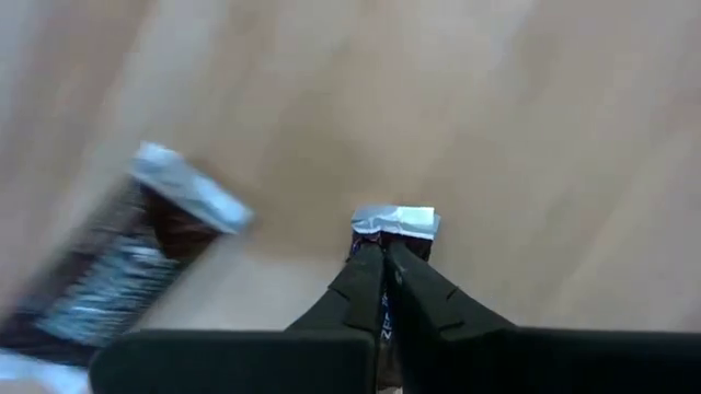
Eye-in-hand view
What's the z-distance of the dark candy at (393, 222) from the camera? ~4.4in
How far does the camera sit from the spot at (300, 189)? ~4.3in
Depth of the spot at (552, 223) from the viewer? ~5.0in
